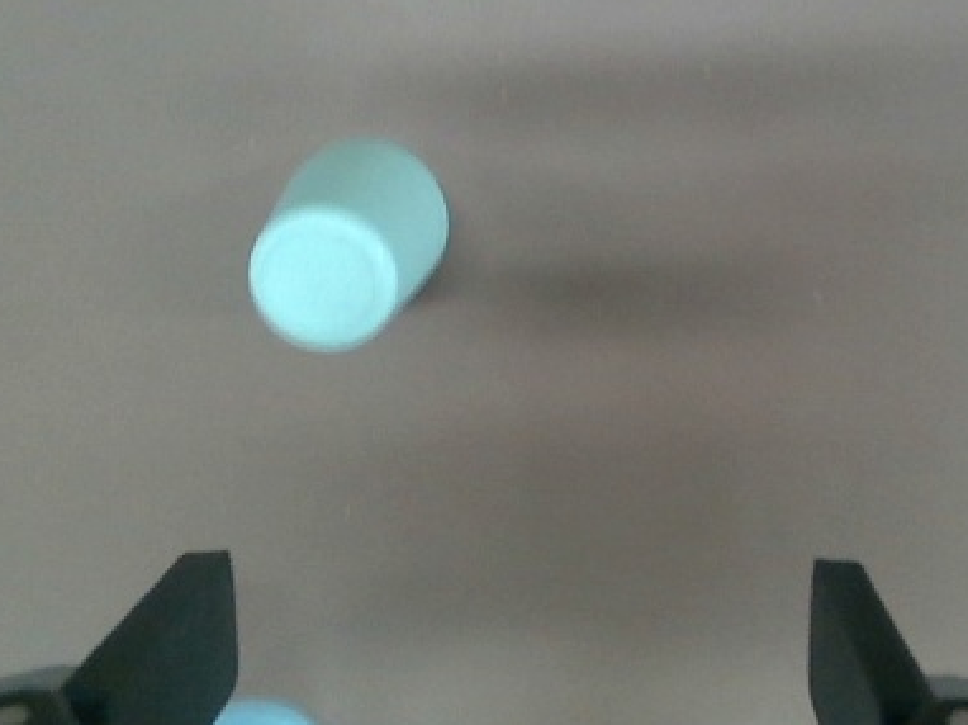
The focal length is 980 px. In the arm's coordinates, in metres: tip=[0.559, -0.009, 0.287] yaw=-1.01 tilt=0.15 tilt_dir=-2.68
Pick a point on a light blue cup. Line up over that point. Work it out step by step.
Light blue cup: pixel (350, 244)
Spot straight below the gripper: (574, 193)
Error right in the image ≈ -0.081 m
Error up in the image ≈ 0.001 m
Image right, in the arm's axes = (cos(yaw), sin(yaw)) = (cos(-1.01), sin(-1.01)) = (0.532, -0.847)
Image up, in the arm's axes = (-sin(yaw), cos(yaw)) = (0.847, 0.532)
Move = error right · image right + error up · image up = -0.081 · (0.532, -0.847) + 0.001 · (0.847, 0.532) = (-0.042, 0.069) m
Target = tip + move = (0.559, -0.009) + (-0.042, 0.069) = (0.517, 0.060) m
Distance to move = √((-0.042)² + 0.069²) = 0.081 m
Lined up before the move (within 0.02 m)? 0.081 ≥ 0.02, so no
